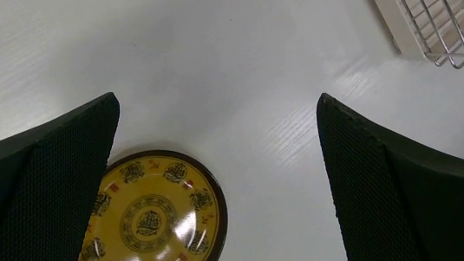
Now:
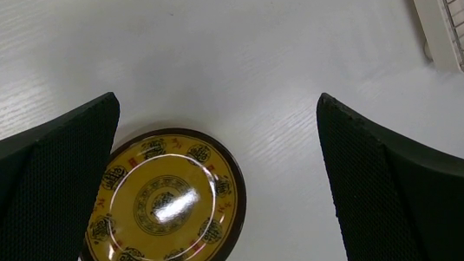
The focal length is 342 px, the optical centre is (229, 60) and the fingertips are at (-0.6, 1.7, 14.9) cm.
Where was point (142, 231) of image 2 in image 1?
[130, 250]
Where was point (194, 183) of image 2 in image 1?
[175, 199]
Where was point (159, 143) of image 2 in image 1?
[136, 166]
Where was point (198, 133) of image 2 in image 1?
[174, 153]
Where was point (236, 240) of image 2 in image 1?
[221, 249]
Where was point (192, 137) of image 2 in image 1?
[169, 157]
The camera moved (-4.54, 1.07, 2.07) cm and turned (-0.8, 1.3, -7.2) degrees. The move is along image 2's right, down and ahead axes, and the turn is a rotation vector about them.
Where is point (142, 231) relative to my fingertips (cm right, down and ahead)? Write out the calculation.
Same point in image 1: (130, 250)
Lens distortion: small
Without the rotation = (130, 250) rotated by (0.8, -1.3, 7.2) degrees = (99, 231)
Shift in x = 99 - 142 = -43 px
Pixels from centre = 99 - 229 = -130 px
Depth = (focal length * move right - pixels from centre * move ahead) / shift = (342 * (-4.54) - (-130) * 2.07) / (-43) = (-1552.68 - (-269.1)) / (-43) = -1283.58 / (-43) = 29.9 cm
Right of the camera: about -7.7 cm
Down from the camera: about 15.2 cm
Offset = (right, down, depth) - fingertips = (-7.7, 15.2, 29.9) - (-0.6, 1.7, 14.9) = (-7.1, 13.5, 15.0) cm
Would closing now pinch that exact spot? no
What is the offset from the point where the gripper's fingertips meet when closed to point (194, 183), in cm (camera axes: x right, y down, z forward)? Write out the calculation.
Same point in image 1: (175, 199)
Lens distortion: small
Without the rotation = (175, 199) rotated by (0.8, -1.3, 7.2) degrees = (151, 186)
Shift in x = 151 - 194 = -43 px
Pixels from centre = 151 - 229 = -78 px
Depth = (focal length * move right - pixels from centre * move ahead) / shift = (342 * (-4.54) - (-78) * 2.07) / (-43) = (-1552.68 - (-161.46)) / (-43) = -1391.22 / (-43) = 32.4 cm
Right of the camera = (x - centre x) * depth / focal length = (194 - 229) * 32.4 / 342 = -3.3 cm
Down from the camera = (y - centre y) * depth / focal length = (183 - 60) * 32.4 / 342 = 11.7 cm
Offset = (right, down, depth) - fingertips = (-3.3, 11.7, 32.4) - (-0.6, 1.7, 14.9) = (-2.7, 10.0, 17.5) cm
Would closing now pinch that exact spot? no
